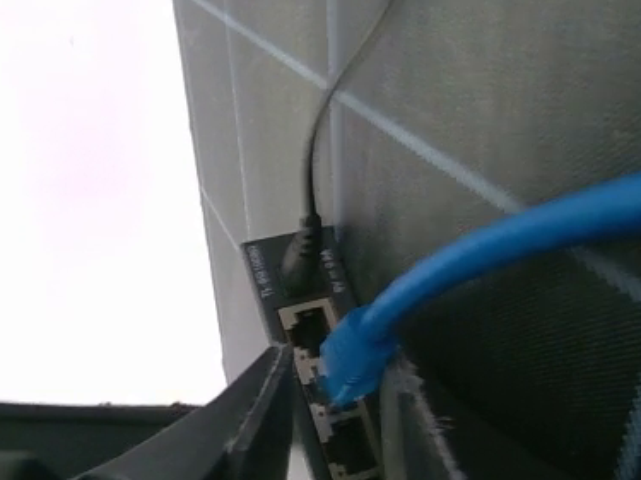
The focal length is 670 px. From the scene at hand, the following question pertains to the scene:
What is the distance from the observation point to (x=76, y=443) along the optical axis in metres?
0.17

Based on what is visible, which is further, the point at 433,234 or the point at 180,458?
the point at 433,234

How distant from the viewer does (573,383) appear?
92 millimetres

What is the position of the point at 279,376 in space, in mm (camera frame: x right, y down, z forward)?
(-7, 25, 119)

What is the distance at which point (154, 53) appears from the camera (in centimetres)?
40.3

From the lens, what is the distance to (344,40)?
14.8 centimetres

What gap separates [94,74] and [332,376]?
12.22 inches

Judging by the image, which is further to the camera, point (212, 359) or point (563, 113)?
point (212, 359)

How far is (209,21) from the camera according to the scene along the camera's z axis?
0.28m

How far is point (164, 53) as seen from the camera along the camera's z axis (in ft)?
1.33

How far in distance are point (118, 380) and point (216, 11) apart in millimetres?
316

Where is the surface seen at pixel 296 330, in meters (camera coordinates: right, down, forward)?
(-0.006, 0.022, 0.161)

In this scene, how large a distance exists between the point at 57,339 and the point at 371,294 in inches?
14.11

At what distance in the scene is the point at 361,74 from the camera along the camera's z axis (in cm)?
14.2

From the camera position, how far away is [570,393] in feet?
0.31

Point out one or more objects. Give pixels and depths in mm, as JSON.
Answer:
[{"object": "switch", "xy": [346, 468], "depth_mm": 147}, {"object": "plug", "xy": [351, 354], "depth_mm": 133}]

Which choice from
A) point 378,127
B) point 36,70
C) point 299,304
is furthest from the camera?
point 36,70

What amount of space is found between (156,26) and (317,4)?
26.5 centimetres
